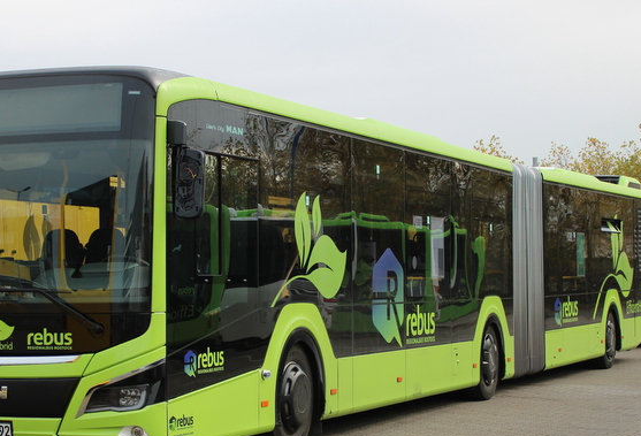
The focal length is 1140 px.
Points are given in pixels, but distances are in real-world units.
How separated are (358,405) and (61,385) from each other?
3.97 metres

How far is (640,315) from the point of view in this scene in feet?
72.7

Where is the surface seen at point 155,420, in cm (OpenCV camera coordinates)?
(-120, 147, 819)

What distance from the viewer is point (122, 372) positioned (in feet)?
26.6

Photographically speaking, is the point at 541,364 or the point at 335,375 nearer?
the point at 335,375

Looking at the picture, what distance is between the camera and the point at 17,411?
823 centimetres

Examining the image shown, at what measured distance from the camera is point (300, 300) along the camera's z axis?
10.3 meters

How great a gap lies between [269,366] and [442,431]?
3012 millimetres

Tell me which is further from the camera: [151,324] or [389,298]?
[389,298]

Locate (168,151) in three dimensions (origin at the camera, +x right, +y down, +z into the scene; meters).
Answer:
(-1.13, -0.50, 8.46)

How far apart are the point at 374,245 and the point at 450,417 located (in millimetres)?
2645

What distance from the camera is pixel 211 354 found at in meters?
8.88

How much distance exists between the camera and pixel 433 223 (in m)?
13.5

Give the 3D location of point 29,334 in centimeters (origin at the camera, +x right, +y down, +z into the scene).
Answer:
(-213, 85, 825)

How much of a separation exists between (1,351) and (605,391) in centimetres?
1029

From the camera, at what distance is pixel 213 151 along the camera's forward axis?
9.17m

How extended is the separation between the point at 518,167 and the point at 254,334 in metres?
8.41

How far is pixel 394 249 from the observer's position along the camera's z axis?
12.4 m

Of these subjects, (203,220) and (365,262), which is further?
(365,262)

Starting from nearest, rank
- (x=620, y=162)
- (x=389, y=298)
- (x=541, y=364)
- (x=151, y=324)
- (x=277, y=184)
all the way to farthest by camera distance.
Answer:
(x=151, y=324)
(x=277, y=184)
(x=389, y=298)
(x=541, y=364)
(x=620, y=162)

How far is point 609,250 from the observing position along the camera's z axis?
2020 cm

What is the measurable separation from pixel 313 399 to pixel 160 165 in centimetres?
333

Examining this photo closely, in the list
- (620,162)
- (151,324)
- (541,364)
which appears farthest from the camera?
(620,162)
